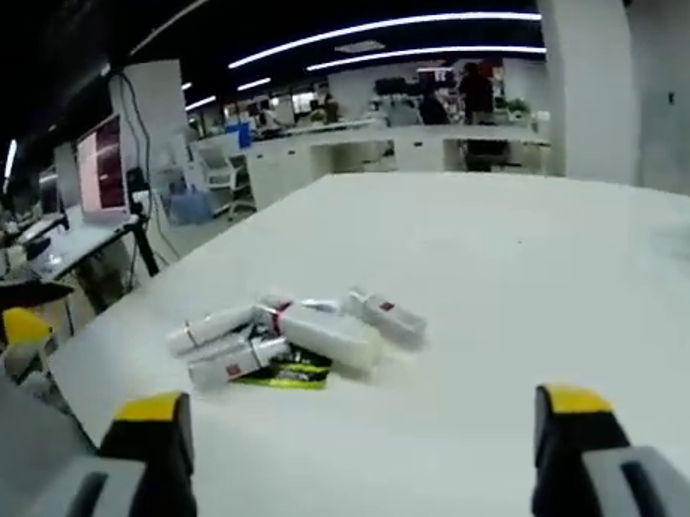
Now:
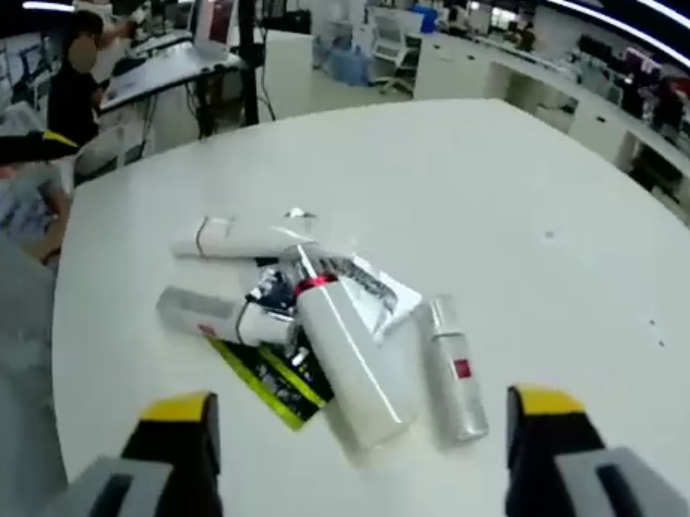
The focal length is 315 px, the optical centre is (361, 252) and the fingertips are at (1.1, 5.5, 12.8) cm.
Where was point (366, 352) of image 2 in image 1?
[332, 326]
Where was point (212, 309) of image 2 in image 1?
[232, 352]
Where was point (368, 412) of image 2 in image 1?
[356, 353]
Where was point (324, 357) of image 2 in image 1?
[312, 344]
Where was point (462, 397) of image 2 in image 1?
[395, 317]
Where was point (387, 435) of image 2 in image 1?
[374, 359]
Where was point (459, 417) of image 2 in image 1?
[400, 327]
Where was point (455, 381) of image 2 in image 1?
[385, 313]
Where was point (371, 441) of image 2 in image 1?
[369, 367]
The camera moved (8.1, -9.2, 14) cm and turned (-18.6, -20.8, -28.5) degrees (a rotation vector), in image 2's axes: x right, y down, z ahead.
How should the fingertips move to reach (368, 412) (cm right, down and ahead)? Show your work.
Same point in image 1: (356, 353)
Lens distortion: too large to triangulate
Depth by eye ≈ 17.6 cm
Right of the camera ≈ 0.4 cm
Down from the camera ≈ 9.9 cm
From the fingertips = (right, down, depth) - fingertips = (0.4, 9.9, 17.6) - (1.1, 5.5, 12.8) = (-0.7, 4.4, 4.8) cm
If I closed now, would that point be between the fingertips? no
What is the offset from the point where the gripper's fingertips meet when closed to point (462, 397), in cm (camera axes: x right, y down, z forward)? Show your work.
Same point in image 1: (395, 317)
Lens distortion: too large to triangulate
Depth by eye ≈ 18.8 cm
Right of the camera ≈ 6.8 cm
Down from the camera ≈ 9.8 cm
From the fingertips = (right, down, depth) - fingertips = (6.8, 9.8, 18.8) - (1.1, 5.5, 12.8) = (5.7, 4.3, 6.0) cm
If I closed now, would that point be between the fingertips? no
